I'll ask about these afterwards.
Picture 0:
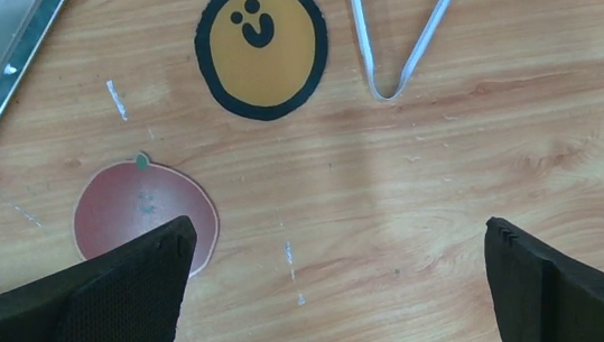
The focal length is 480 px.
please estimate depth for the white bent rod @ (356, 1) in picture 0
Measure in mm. 293
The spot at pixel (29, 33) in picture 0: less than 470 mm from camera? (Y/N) Y
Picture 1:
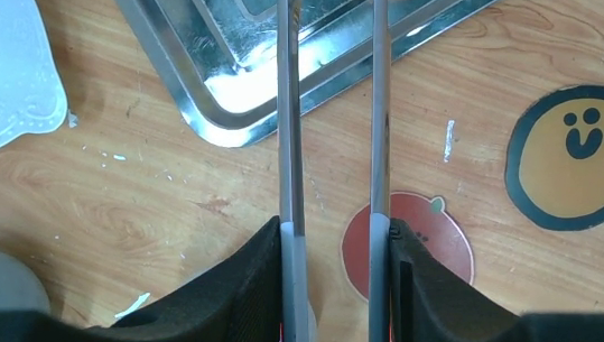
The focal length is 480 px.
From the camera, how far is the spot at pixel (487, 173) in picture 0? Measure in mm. 308
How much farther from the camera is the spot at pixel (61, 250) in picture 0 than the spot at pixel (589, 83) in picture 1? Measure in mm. 55
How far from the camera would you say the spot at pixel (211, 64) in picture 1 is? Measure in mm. 316
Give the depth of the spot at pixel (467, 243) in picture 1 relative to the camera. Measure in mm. 295
